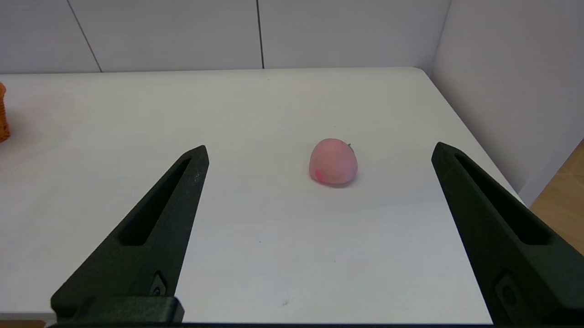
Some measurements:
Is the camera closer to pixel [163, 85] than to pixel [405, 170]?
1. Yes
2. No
2
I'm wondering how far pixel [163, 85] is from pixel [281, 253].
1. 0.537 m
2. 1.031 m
1
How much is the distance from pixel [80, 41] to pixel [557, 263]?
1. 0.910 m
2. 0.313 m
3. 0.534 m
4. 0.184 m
1
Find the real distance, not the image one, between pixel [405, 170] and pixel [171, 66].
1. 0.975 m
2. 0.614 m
2
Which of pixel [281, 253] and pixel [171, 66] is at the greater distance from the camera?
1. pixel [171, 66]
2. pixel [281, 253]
1
